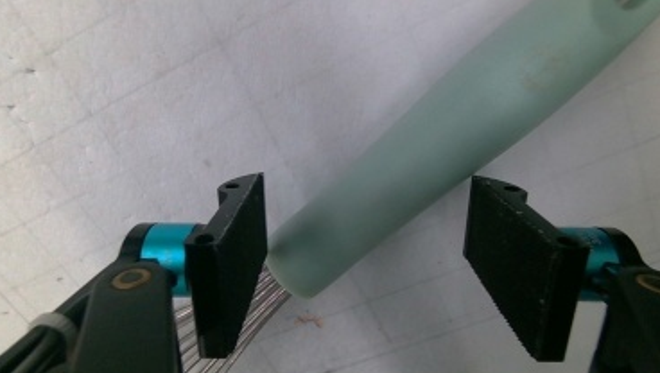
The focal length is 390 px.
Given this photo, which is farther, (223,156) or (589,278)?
(223,156)

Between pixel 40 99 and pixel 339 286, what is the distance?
0.366 feet

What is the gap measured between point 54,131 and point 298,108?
0.077 metres

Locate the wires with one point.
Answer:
[250, 325]

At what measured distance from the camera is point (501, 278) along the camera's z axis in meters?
0.082

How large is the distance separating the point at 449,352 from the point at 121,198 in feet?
0.424

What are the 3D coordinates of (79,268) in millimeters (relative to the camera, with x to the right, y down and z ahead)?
(-90, 29, 139)

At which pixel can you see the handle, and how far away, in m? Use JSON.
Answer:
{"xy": [452, 121], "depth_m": 0.088}

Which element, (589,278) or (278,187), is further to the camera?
(278,187)

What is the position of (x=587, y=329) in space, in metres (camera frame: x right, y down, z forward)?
(0.089, 0.050, 0.134)

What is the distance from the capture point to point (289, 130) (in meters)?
0.117

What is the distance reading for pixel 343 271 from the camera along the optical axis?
114 mm

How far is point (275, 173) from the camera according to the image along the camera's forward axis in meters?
0.122

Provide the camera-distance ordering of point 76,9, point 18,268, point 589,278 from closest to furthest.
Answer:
1. point 589,278
2. point 76,9
3. point 18,268

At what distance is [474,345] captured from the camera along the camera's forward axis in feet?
0.474

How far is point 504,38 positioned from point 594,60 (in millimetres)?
25

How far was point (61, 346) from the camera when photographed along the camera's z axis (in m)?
0.061

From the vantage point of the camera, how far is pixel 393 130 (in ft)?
0.296

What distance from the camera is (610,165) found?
0.382 ft
